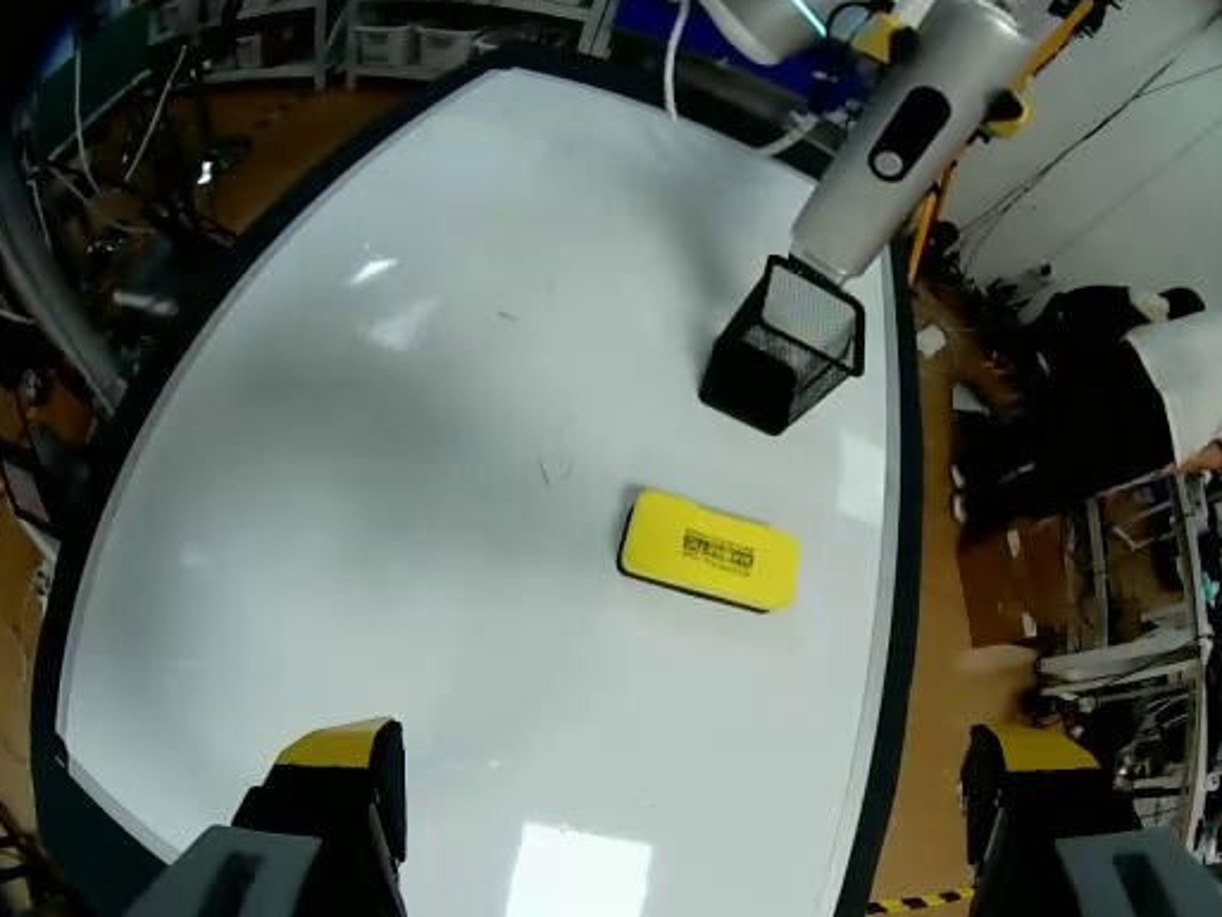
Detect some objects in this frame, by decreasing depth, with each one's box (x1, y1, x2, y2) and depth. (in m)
- black mesh pen holder: [700, 257, 865, 436]; 0.355 m
- yellow whiteboard eraser: [617, 491, 800, 612]; 0.293 m

